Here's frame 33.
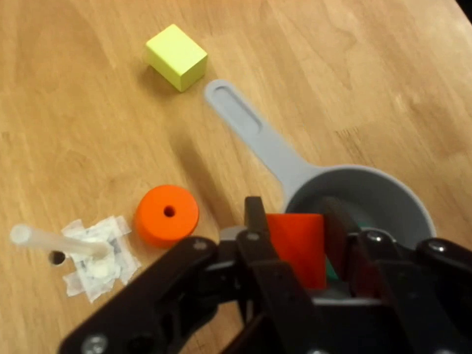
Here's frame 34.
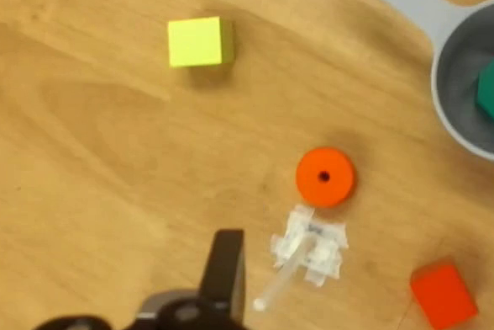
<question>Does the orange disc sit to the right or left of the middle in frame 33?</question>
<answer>left</answer>
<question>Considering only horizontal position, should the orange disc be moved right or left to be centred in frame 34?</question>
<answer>left</answer>
